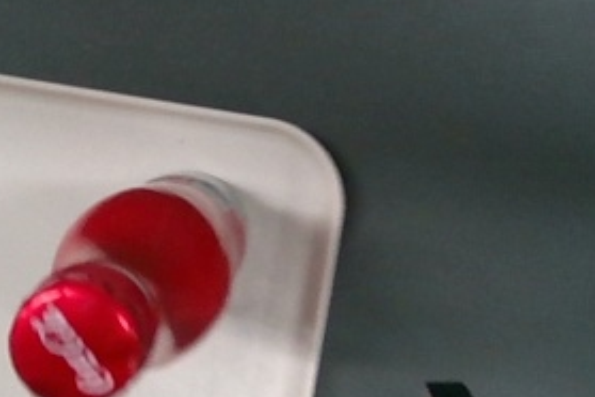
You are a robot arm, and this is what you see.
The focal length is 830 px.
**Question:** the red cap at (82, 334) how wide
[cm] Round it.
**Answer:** 4 cm

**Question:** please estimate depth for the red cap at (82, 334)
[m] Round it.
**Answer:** 0.20 m

